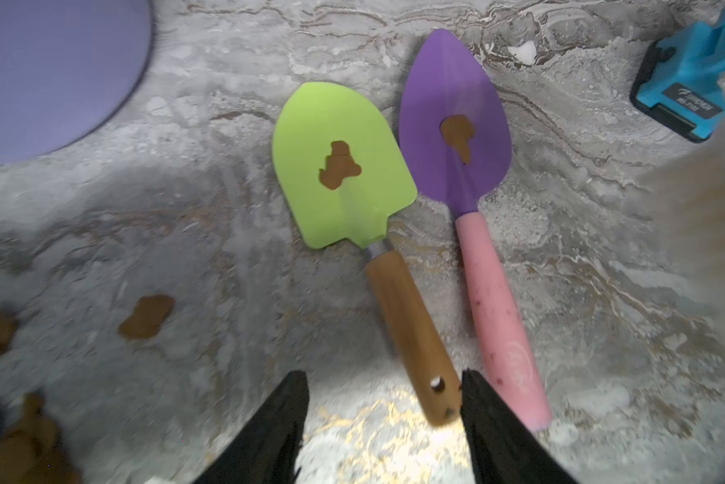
Question: Taking error as where the robot ended minus where it should be, in image x increasing rightward: if it should be at the purple trowel seen at (455, 137) but ended at the green hand trowel seen at (345, 180), is the error negative or positive?
Answer: negative

Question: Tapping the purple trowel seen at (455, 137) on its right side as the camera sees it: will that move the purple trowel seen at (455, 137) away from the green hand trowel seen at (345, 180)?
Answer: no

